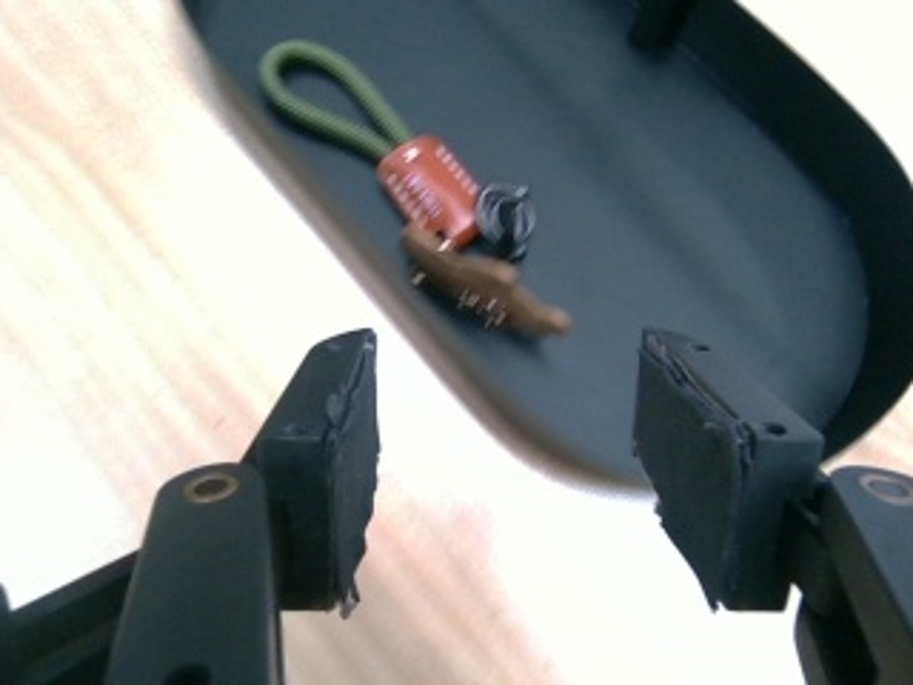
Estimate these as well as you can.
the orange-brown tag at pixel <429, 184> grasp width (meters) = 0.025
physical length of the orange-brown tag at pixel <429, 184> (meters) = 0.044
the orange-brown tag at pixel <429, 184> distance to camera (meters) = 0.216
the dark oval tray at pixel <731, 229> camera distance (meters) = 0.221
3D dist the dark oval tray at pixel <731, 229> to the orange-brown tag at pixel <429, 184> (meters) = 0.109
